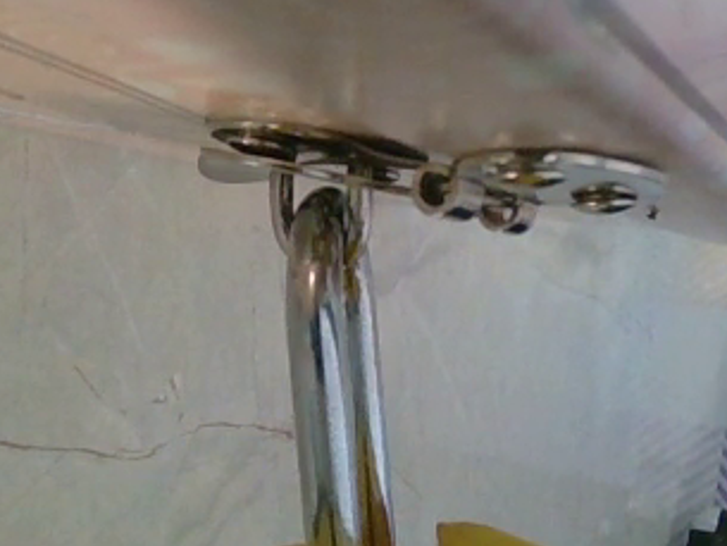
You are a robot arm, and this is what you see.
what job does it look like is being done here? handling a padlock
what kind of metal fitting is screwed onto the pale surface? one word hasp
Range to the padlock at x=334, y=509? (Unit: cm) 7.5
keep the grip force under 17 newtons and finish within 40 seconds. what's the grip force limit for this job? 17 newtons
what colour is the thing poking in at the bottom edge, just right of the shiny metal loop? yellow
please estimate depth for the spot at pixel x=637, y=96
(Unit: cm) 6.9
